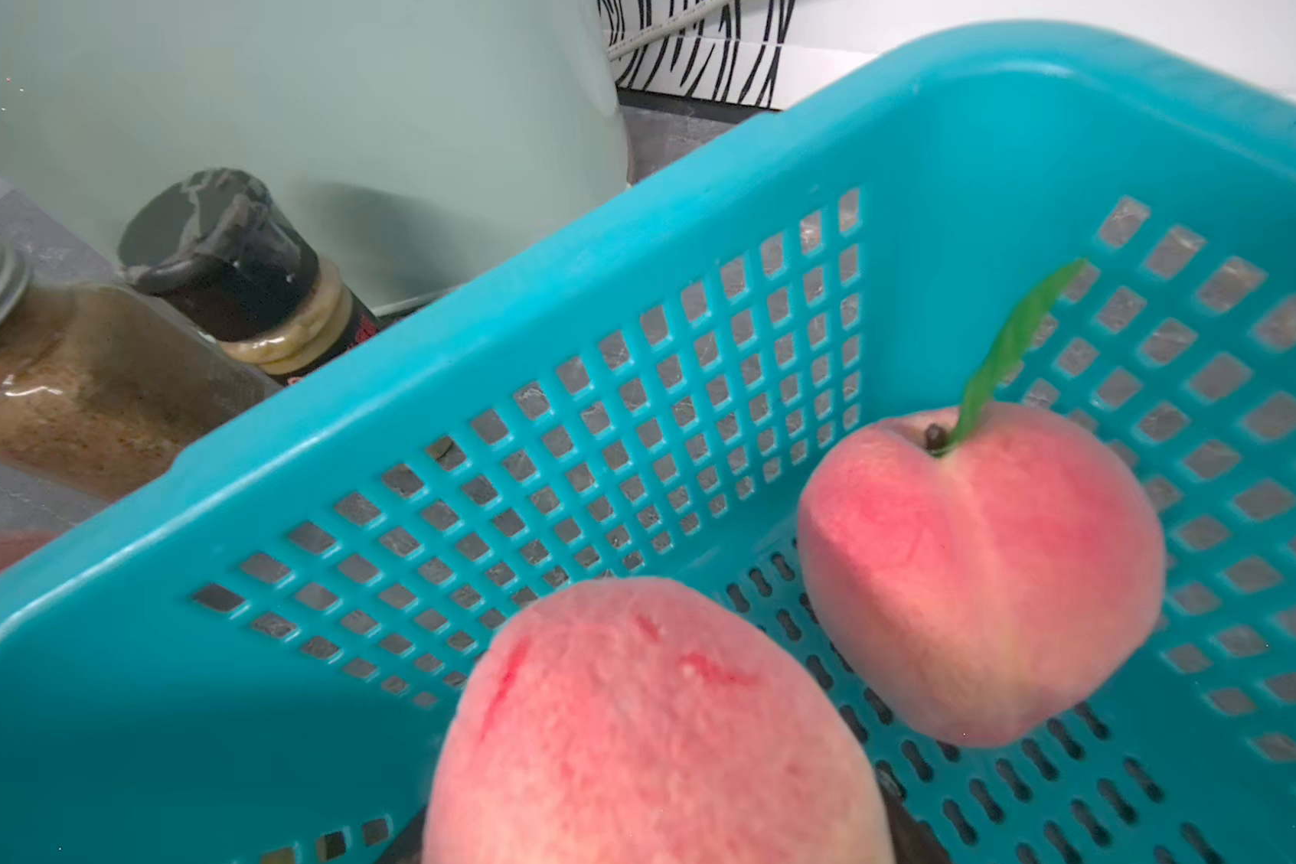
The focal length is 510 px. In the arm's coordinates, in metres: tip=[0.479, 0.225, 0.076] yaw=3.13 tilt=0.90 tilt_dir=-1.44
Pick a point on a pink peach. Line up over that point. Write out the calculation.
Pink peach: at (657, 754)
Where the gripper would land: (663, 747)
Offset right in the image ≈ 0.006 m
Offset up in the image ≈ 0.001 m
Image right, in the arm's axes = (cos(yaw), sin(yaw)) = (cos(3.13), sin(3.13)) = (-1.000, 0.012)
Image up, in the arm's axes = (-sin(yaw), cos(yaw)) = (-0.012, -1.000)
Move = offset right × image right + offset up × image up = 0.006 × (-1.000, 0.012) + 0.001 × (-0.012, -1.000) = (-0.006, -0.001) m
New position = tip + move = (0.479, 0.225) + (-0.006, -0.001) = (0.473, 0.224) m
Length of the move = √((-0.006)² + (-0.001)²) = 0.006 m
Already lined up (within 0.02 m)? 0.006 < 0.02, so yes
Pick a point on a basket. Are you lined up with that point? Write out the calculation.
Basket: at (99, 754)
Where the gripper would land: (663, 747)
Offset right in the image ≈ -0.107 m
Offset up in the image ≈ -0.003 m
Image right, in the arm's axes = (cos(yaw), sin(yaw)) = (cos(3.13), sin(3.13)) = (-1.000, 0.012)
Image up, in the arm's axes = (-sin(yaw), cos(yaw)) = (-0.012, -1.000)
Move = offset right × image right + offset up × image up = -0.107 × (-1.000, 0.012) + (-0.003) × (-0.012, -1.000) = (0.107, 0.002) m
New position = tip + move = (0.479, 0.225) + (0.107, 0.002) = (0.586, 0.227) m
Length of the move = √(0.107² + 0.002²) = 0.107 m
Lined up (within 0.02 m)? 0.107 ≥ 0.02, so no
